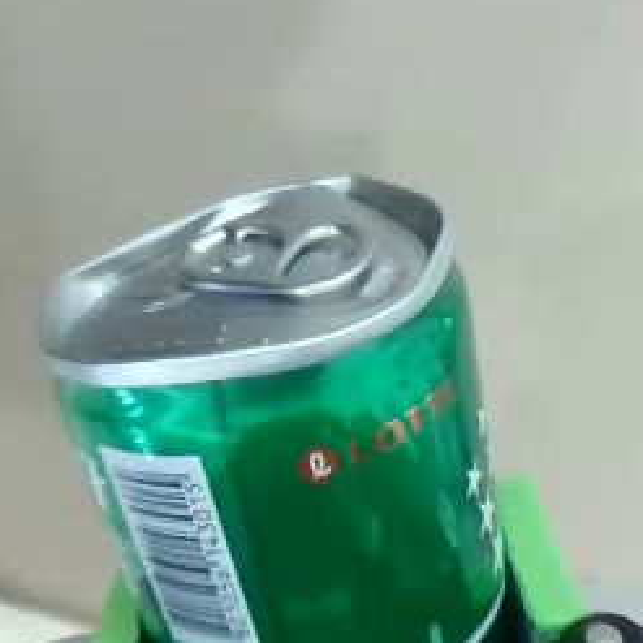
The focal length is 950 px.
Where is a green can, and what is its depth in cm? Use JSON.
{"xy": [266, 365], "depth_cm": 9.4}
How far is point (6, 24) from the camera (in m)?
0.25
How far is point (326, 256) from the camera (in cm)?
10.8
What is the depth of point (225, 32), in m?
0.26
